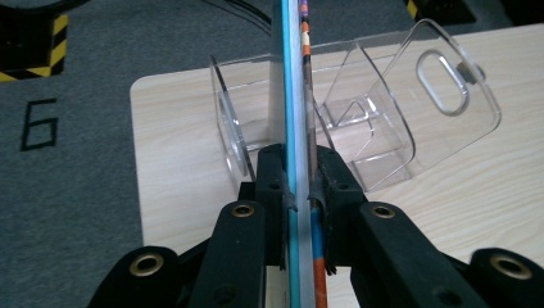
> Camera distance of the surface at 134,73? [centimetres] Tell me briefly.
115.9 centimeters, roughly.
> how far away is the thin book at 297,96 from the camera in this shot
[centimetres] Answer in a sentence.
It's 9.8 centimeters away.
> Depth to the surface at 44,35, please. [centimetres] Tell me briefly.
Roughly 117.5 centimeters.
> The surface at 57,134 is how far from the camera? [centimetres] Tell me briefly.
Looks like 100.8 centimeters.
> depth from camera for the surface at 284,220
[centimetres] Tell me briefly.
Close to 8.2 centimeters.
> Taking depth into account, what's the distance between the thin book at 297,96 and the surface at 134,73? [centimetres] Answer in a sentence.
It's about 125.2 centimeters.
